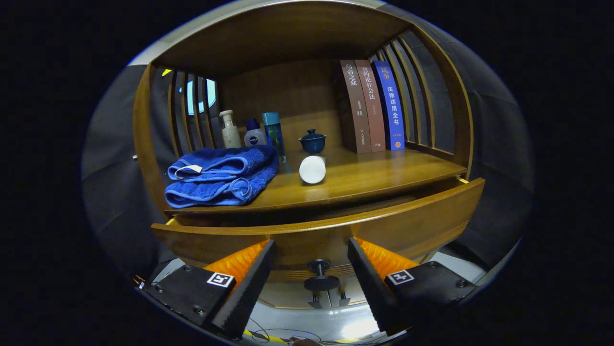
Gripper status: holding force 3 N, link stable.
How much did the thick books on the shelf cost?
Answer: Can't tell from the photo.
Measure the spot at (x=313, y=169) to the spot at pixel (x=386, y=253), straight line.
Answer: 5.8 inches
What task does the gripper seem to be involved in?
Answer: It seems to be opening or closing the wooden drawer beneath the shelf.
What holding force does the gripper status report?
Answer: The reported holding force is 3 N.
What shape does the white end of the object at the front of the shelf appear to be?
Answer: It appears round.
